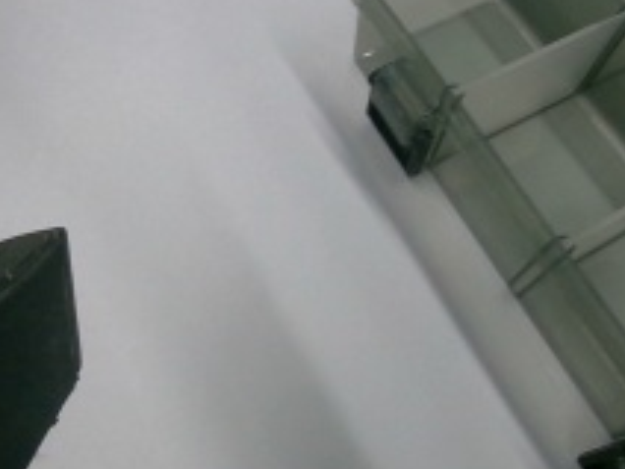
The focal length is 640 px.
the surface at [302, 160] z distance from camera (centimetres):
21
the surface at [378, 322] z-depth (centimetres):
19
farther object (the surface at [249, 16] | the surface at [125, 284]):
surface at [249, 16]
